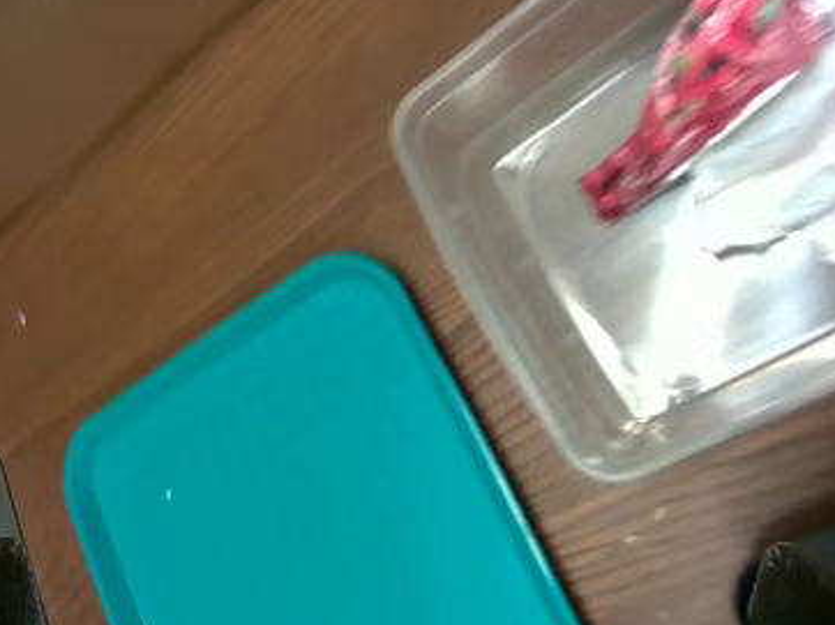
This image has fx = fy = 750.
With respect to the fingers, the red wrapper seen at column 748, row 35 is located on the right.
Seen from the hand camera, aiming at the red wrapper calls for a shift up.
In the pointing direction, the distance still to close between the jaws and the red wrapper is 27.5 cm.
